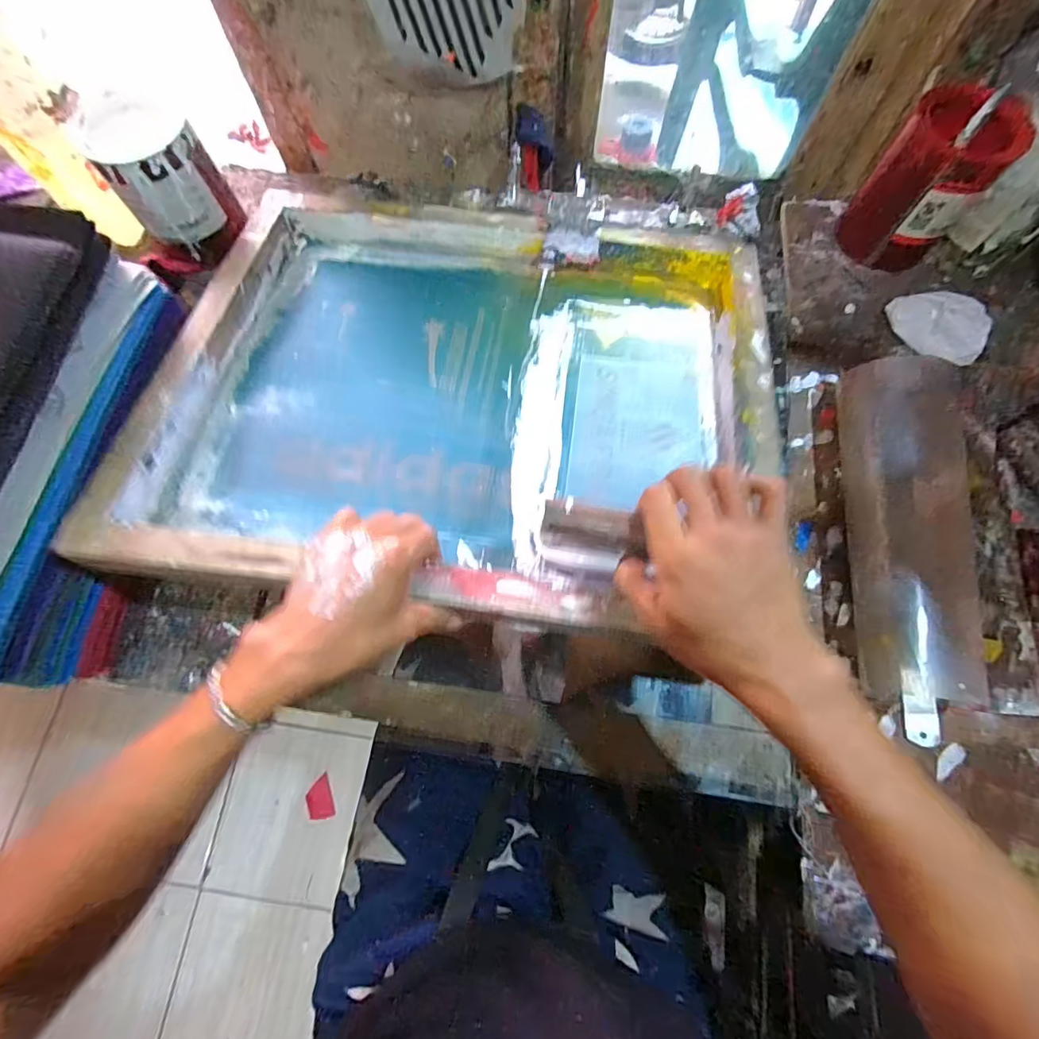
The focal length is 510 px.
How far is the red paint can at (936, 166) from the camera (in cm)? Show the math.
Endpoints: (1014, 94), (849, 259)
Physical size ≈ 25.3 cm
Size in pixels = √((1014 - 849)² + (259 - 94)²) = 233 px
Depth = focal length × physical size / size in pixels = 510 × 25.3 / 233 = 55.4 cm
